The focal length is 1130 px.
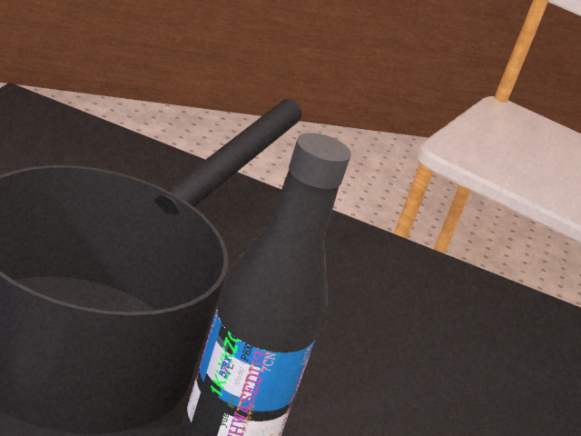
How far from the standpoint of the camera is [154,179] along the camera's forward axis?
1002 millimetres

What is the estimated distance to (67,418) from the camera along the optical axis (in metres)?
0.695

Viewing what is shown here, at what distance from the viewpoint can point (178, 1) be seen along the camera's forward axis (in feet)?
9.175

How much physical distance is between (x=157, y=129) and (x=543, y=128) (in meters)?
1.005

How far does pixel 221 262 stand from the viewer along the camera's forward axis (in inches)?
29.38

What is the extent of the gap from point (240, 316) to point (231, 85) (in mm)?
2374

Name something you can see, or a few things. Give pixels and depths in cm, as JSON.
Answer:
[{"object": "pot", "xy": [98, 266], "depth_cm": 83.1}, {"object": "bottle", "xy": [270, 305], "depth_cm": 62.1}]

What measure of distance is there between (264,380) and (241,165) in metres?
0.249

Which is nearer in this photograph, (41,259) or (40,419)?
(40,419)

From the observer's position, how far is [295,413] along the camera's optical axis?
0.778 metres

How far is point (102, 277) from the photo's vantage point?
2.740ft

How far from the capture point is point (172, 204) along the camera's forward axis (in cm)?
79.2

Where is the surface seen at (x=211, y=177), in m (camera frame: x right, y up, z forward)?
(-0.057, 0.029, 0.823)

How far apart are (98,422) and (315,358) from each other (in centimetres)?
19.6

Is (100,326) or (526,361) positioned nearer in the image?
(100,326)

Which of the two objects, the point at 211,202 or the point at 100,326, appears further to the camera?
the point at 211,202

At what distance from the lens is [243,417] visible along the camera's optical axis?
0.656m

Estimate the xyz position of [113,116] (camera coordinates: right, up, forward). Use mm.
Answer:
(-438, 250, 2797)
